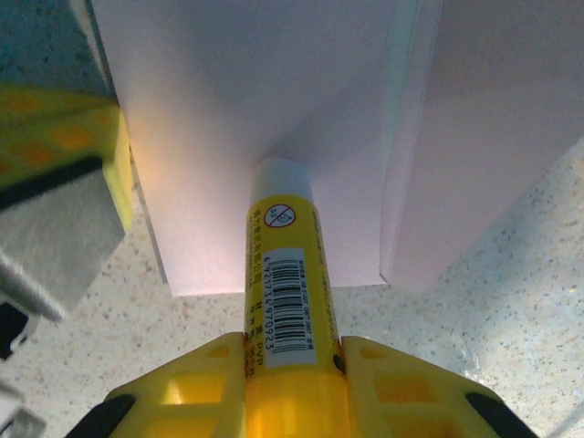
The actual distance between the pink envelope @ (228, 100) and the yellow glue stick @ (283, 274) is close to 7.1 cm.
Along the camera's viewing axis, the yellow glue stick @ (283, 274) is 9.3 cm out.
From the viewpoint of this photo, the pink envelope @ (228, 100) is 12.8 cm away.
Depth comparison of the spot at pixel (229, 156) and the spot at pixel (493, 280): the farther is the spot at pixel (493, 280).
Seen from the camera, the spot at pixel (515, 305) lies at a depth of 20.5 cm.
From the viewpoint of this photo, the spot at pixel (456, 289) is 19.4 cm away.
